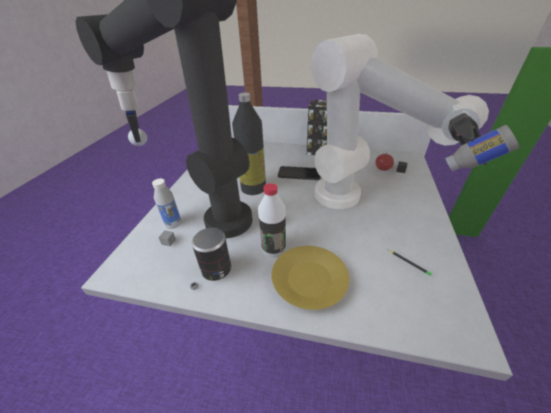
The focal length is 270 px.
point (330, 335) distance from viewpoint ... 53.3 cm
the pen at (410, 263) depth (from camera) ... 65.6 cm
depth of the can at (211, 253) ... 57.9 cm
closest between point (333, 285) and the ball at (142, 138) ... point (333, 285)
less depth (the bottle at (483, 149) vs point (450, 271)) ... the bottle at (483, 149)
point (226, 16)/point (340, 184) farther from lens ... point (340, 184)
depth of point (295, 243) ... 72.7 cm
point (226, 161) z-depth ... 63.4 cm
